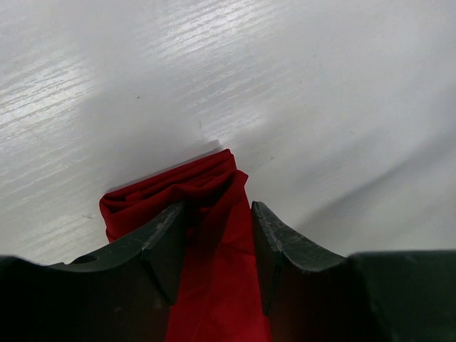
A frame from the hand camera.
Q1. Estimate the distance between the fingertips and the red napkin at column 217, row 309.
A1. 7.6 cm.

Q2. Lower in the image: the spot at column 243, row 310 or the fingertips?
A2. The spot at column 243, row 310.

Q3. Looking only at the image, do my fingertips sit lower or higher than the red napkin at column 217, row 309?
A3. Higher.

